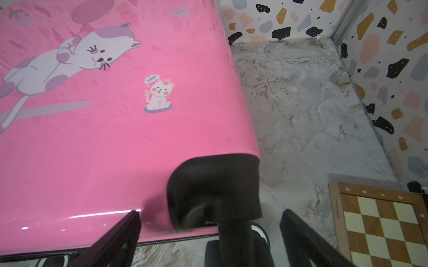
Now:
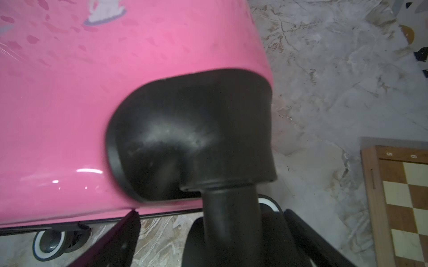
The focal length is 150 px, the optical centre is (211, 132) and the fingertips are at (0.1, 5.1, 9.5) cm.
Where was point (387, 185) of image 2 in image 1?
[347, 215]
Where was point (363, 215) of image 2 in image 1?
[331, 240]
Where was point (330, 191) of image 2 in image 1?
[306, 218]
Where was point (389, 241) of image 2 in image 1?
[350, 261]
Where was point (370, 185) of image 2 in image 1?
[336, 215]
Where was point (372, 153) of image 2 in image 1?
[336, 188]
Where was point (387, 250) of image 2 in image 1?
out of view
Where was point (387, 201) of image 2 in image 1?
[347, 228]
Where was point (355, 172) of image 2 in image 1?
[325, 202]
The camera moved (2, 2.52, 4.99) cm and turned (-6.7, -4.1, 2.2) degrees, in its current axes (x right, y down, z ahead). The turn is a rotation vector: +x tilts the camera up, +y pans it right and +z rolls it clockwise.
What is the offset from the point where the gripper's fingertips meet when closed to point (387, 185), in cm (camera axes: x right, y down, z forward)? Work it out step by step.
Same point in image 1: (347, 215)
Lens distortion: small
Corrected for the turn = (347, 215) rotated by (6.7, 4.1, -2.2) degrees = (362, 193)
Parallax in x = 362 − 387 = -25 px
Pixels from centre = 362 − 211 = 151 px
Depth = (focal length × move right − pixels from centre × move ahead) / parallax = (150 × 2 − 151 × 4.99) / (-25) = (300 − 753.49) / (-25) = -453.49 / (-25) = 18.1 cm
Right of the camera ≈ 21.3 cm
Down from the camera ≈ 6.0 cm
From the fingertips = (right, down, depth) − fingertips = (21.3, 6.0, 18.1) − (0.1, 5.1, 9.5) = (21.2, 0.9, 8.6) cm
Between the fingers? no
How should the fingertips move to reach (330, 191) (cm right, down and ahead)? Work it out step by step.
Same point in image 1: (306, 218)
Lens distortion: small
Corrected for the turn = (306, 218) rotated by (6.7, 4.1, -2.2) degrees = (319, 196)
Parallax in x = 319 − 330 = -11 px
Pixels from centre = 319 − 211 = 108 px
Depth = (focal length × move right − pixels from centre × move ahead) / parallax = (150 × 2 − 108 × 4.99) / (-11) = (300 − 538.92) / (-11) = -238.92 / (-11) = 21.7 cm
Right of the camera ≈ 17.2 cm
Down from the camera ≈ 7.9 cm
From the fingertips = (right, down, depth) − fingertips = (17.2, 7.9, 21.7) − (0.1, 5.1, 9.5) = (17.1, 2.8, 12.2) cm
Between the fingers? no
